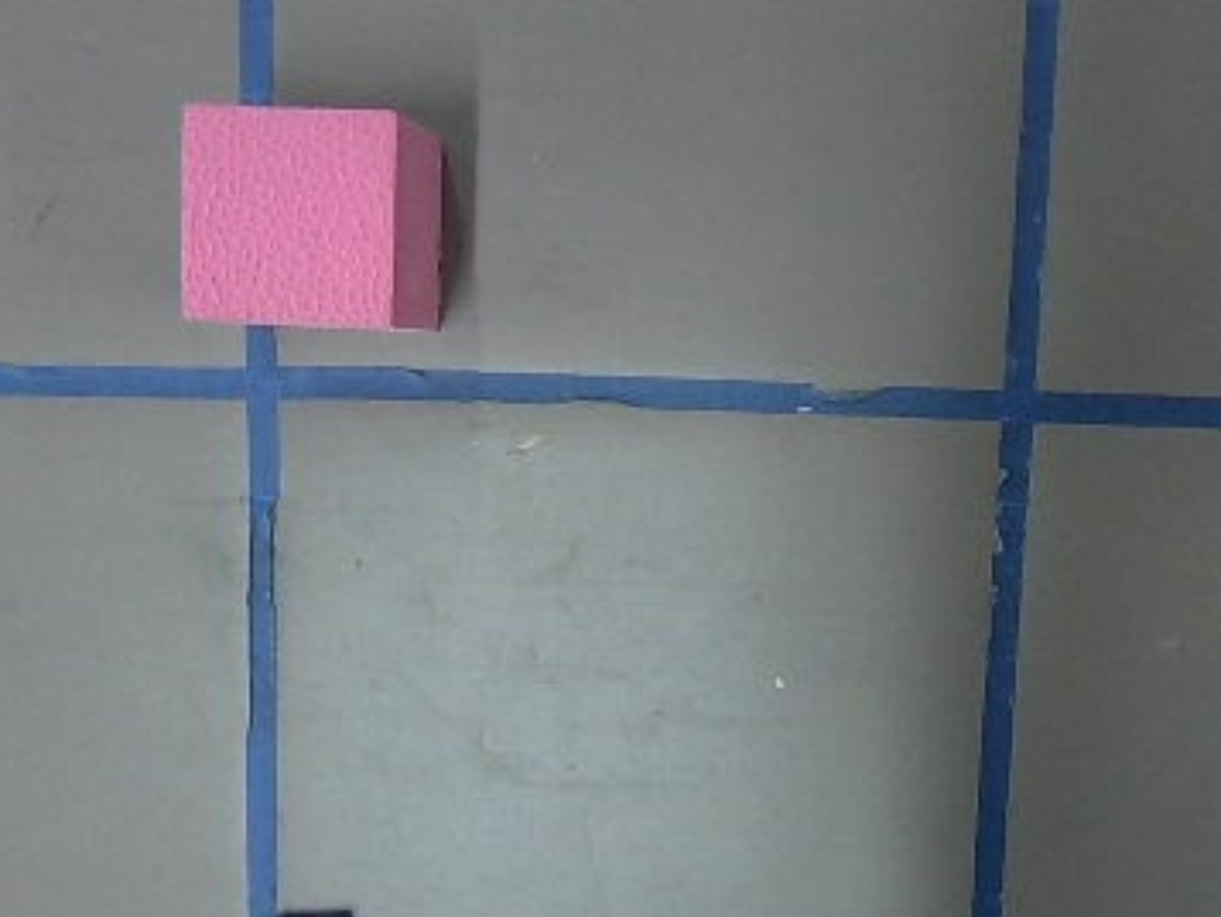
How wide do my fingers need to spread to hold the pinkish-red block at (x=306, y=207) in mm? Tell me briefly.

74 mm, roughly.

Report the depth value at the pinkish-red block at (x=306, y=207). Measure in mm. Tell me briefly.

Its depth is about 443 mm.

